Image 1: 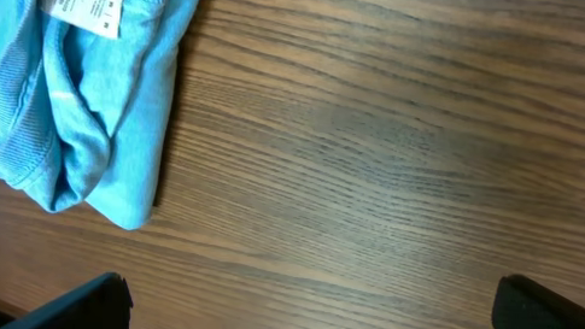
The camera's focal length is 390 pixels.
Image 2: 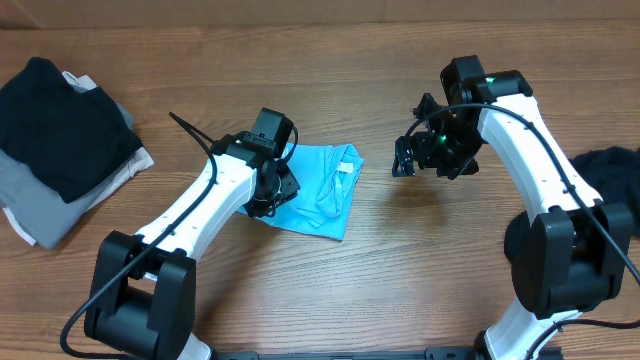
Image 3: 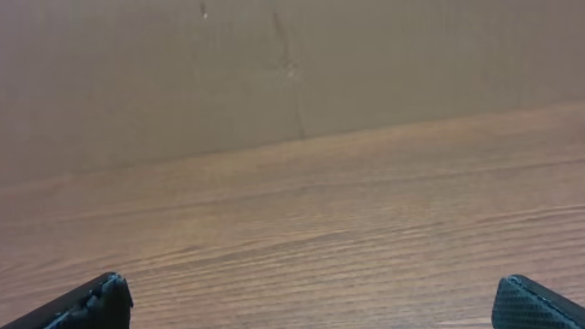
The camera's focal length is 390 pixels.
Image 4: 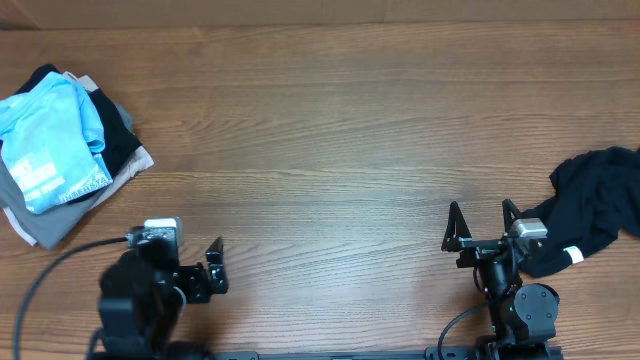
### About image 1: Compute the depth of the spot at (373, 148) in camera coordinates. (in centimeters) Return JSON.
{"result_cm": 19.4}

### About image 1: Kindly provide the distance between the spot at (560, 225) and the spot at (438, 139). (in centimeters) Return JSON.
{"result_cm": 7.0}

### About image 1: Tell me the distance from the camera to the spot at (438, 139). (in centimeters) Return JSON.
{"result_cm": 18.0}

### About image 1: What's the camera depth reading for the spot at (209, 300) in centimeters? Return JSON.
{"result_cm": 29.7}

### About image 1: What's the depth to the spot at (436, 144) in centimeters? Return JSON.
{"result_cm": 18.1}

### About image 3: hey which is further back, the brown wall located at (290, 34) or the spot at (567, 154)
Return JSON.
{"result": "brown wall located at (290, 34)"}

